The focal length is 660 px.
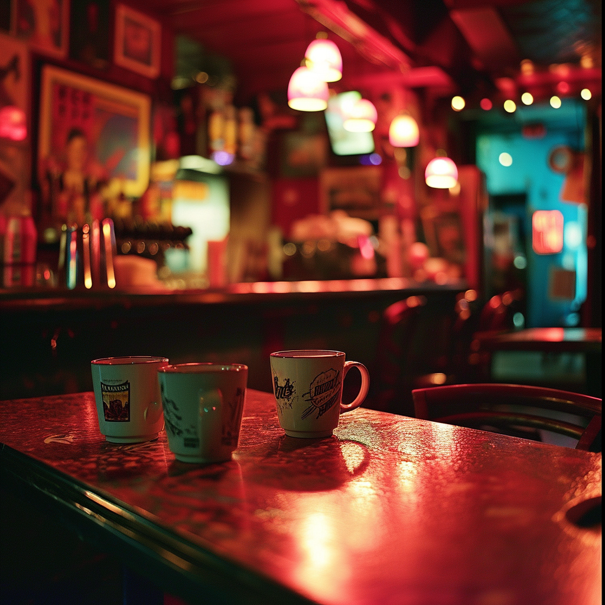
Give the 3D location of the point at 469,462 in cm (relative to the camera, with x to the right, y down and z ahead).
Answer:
(19, 18, 74)

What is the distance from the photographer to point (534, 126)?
8.38 metres

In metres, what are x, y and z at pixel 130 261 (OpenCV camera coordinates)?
(-0.73, -0.17, 2.78)

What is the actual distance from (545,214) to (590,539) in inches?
430

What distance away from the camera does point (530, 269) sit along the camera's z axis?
10.6 metres

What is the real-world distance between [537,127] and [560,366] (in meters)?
3.12

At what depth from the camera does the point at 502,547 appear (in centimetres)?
50

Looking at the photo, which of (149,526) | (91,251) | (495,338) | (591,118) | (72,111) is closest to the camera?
(149,526)

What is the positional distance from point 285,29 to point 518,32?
2015 mm

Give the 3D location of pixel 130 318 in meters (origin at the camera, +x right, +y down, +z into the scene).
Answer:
(-0.57, 0.05, 2.17)

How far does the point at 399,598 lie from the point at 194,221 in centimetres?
642

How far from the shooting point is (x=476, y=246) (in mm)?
7590

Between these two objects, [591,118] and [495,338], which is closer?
[495,338]

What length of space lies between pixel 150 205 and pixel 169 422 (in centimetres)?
432

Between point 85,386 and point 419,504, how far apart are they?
161 centimetres

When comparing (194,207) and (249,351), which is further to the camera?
(194,207)

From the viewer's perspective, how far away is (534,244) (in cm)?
1067

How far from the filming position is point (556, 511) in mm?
574

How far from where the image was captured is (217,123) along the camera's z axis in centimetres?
588

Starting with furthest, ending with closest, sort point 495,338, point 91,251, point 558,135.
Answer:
point 558,135, point 495,338, point 91,251

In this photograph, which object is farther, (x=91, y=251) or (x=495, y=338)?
(x=495, y=338)

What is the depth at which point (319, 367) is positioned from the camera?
82 cm

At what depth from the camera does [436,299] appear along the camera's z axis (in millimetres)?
5156
